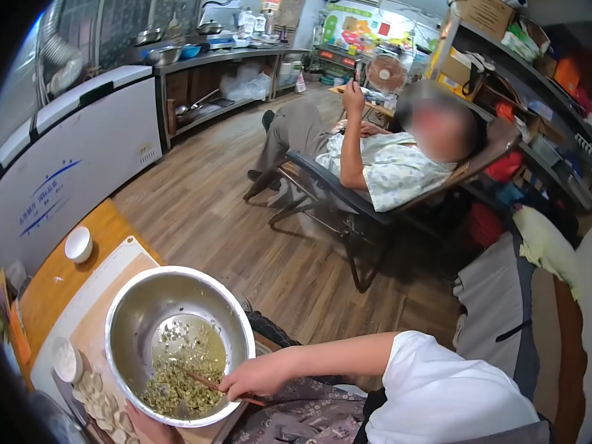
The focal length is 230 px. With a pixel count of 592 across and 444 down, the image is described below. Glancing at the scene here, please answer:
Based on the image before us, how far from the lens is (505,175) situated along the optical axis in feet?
3.358

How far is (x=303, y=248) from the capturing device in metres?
1.381

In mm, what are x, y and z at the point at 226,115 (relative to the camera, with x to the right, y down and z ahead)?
(-863, -1239, 2409)

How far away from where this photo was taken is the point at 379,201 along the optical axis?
804 millimetres

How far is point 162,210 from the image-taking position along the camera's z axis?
137.0 centimetres

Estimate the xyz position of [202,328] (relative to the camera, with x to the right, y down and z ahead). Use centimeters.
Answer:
(-23.5, 25.7, 47.9)

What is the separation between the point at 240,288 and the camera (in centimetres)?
112.8

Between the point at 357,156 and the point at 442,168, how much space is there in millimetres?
366

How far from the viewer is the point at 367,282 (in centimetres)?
126.7

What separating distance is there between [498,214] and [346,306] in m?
1.206

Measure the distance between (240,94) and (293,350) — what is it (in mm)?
2713

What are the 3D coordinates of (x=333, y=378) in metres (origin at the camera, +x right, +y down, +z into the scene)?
(0.075, 0.365, 0.432)

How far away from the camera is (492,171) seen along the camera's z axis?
1141 mm

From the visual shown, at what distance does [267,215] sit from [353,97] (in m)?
0.941

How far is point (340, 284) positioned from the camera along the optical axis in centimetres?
123.7

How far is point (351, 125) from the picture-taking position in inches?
29.95

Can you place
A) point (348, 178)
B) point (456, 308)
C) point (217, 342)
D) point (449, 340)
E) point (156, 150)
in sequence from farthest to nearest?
point (156, 150), point (456, 308), point (449, 340), point (348, 178), point (217, 342)

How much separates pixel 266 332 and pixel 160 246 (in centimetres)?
97.0

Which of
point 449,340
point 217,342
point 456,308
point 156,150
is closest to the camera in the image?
point 217,342

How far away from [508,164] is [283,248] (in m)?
1.631

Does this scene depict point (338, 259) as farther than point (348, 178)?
Yes

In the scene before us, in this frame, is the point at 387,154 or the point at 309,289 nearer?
the point at 387,154

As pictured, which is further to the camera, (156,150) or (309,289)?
(156,150)
